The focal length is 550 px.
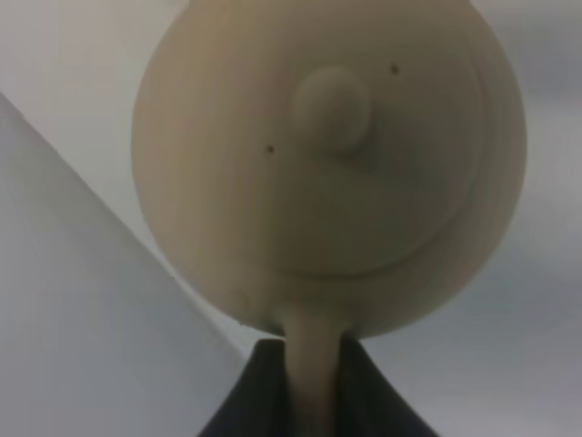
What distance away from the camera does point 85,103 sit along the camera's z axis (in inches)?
11.75

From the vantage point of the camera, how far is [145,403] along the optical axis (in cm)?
32.6

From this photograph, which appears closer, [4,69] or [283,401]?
[283,401]

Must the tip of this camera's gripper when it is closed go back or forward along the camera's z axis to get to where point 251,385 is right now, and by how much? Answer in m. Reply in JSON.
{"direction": "back", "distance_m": 0.025}

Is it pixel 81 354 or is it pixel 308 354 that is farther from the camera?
pixel 81 354

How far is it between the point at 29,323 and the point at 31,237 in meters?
0.05

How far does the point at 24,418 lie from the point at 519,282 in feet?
0.92

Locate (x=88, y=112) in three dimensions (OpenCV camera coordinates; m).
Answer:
(-0.112, -0.059, 0.300)

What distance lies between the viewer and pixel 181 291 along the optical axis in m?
0.32

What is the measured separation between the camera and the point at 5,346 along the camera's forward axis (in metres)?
0.32

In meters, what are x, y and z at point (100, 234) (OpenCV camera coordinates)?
(-0.115, 0.007, 0.325)

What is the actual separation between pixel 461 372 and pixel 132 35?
0.23 metres

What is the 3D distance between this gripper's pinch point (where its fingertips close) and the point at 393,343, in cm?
18.3

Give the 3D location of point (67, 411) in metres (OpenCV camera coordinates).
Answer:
(-0.133, 0.110, 0.325)

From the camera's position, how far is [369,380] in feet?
0.33

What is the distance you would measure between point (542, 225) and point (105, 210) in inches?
9.19

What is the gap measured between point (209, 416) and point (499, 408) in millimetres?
159

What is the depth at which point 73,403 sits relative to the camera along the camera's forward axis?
12.81 inches

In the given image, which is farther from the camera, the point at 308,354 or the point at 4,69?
the point at 4,69

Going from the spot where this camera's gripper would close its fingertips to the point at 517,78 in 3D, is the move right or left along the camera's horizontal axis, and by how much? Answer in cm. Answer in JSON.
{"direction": "right", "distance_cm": 7.5}

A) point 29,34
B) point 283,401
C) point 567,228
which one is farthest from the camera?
point 29,34

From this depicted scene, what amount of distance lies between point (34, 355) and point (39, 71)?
0.16 m

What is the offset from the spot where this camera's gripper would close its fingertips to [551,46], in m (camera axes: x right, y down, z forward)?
(0.082, -0.089, 0.063)

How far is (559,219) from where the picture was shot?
0.22 metres

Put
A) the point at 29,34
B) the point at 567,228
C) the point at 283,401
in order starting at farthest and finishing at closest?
the point at 29,34
the point at 567,228
the point at 283,401

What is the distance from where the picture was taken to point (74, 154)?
12.62 inches

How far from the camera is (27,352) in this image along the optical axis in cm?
32.1
